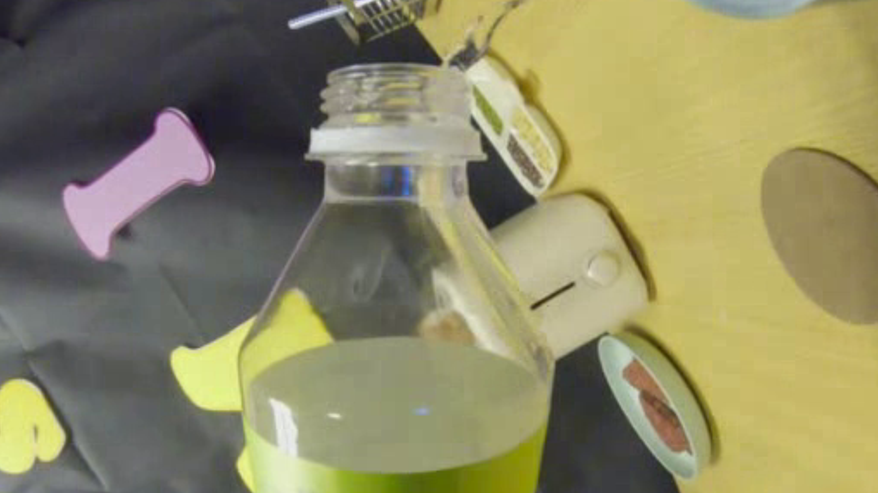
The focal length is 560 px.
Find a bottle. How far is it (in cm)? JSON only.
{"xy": [392, 364], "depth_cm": 9.2}
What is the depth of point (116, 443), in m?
0.897
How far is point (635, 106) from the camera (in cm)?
36.4
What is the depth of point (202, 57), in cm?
76.6
